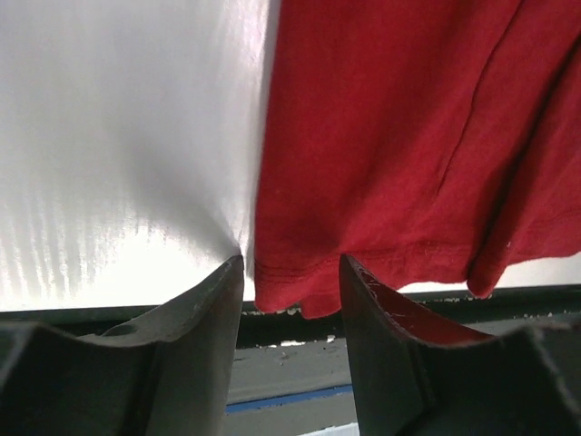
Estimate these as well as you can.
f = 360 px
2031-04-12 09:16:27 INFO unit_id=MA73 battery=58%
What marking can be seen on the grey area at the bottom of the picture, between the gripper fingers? There is a thin blue line running across it.
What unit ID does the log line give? The unit ID in the log line is MA73.
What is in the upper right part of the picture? It is a piece of red fabric with folds in it.
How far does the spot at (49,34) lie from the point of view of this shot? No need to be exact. 86 millimetres
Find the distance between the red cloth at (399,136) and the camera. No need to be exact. 131 millimetres
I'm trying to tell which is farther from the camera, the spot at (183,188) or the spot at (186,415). the spot at (183,188)
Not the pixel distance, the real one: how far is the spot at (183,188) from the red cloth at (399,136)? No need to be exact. 79 millimetres
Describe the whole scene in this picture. Two dark gripper fingers reach in from the bottom of the picture, close to the edge of a piece of red fabric. The fabric has some folds and lies on a shiny white surface. Below that surface is a dark strip and a grey area with a thin blue line.
